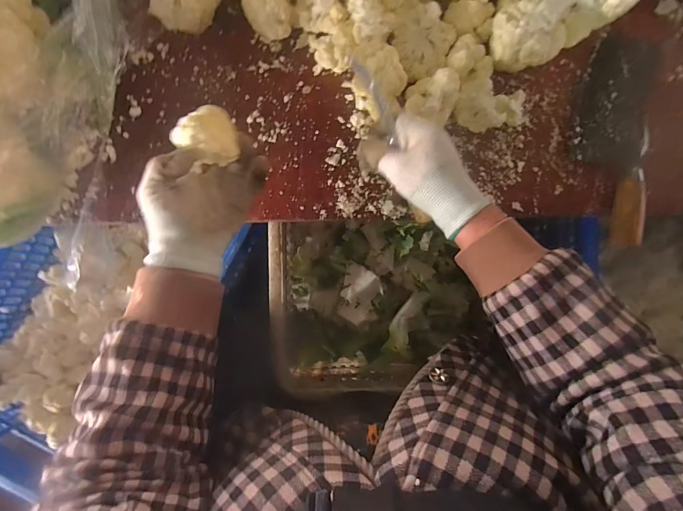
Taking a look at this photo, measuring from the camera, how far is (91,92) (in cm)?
42.5

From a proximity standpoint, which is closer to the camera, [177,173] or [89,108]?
[177,173]

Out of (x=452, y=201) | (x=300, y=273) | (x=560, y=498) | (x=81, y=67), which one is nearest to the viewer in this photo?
(x=560, y=498)

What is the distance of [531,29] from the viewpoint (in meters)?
0.37

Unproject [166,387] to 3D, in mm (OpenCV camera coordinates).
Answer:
(-139, 105, 273)

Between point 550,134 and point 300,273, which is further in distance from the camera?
point 300,273

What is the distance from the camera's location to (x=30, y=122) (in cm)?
37.1

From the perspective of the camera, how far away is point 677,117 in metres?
0.46

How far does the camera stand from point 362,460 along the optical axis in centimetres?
24.3

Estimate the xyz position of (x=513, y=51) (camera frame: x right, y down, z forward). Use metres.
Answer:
(0.198, -0.234, 0.394)

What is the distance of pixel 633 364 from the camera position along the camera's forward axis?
0.24 metres

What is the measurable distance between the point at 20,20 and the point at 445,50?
18.74 inches

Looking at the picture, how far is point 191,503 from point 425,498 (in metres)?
0.16

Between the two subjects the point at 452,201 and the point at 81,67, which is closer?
the point at 452,201

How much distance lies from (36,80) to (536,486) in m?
0.59

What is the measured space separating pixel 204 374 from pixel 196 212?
0.491 feet

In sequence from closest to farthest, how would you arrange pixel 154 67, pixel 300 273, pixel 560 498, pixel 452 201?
1. pixel 560 498
2. pixel 452 201
3. pixel 154 67
4. pixel 300 273

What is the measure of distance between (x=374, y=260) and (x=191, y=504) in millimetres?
404

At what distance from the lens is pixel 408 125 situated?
12.79 inches

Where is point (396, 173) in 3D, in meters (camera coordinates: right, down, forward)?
(0.051, -0.076, 0.319)

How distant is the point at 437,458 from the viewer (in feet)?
0.72

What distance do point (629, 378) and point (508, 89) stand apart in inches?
14.62

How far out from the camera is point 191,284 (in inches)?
12.40
